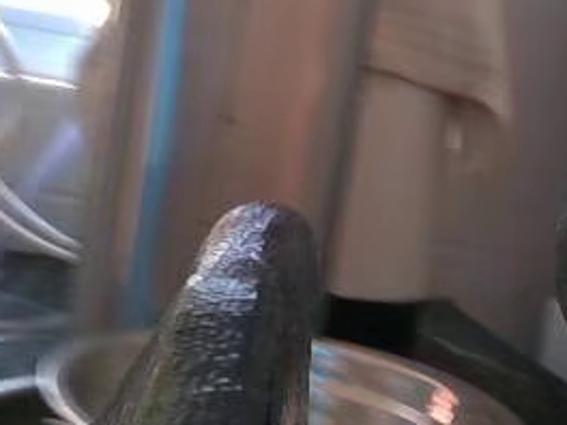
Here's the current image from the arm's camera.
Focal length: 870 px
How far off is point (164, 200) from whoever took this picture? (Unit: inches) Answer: 13.7 inches
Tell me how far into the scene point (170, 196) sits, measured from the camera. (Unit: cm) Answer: 34.6 centimetres
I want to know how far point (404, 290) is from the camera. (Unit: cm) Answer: 53.9 centimetres
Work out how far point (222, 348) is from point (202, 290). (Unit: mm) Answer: 9 millimetres
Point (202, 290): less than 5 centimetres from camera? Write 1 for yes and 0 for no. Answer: 0
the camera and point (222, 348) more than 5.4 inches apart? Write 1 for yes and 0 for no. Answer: 0
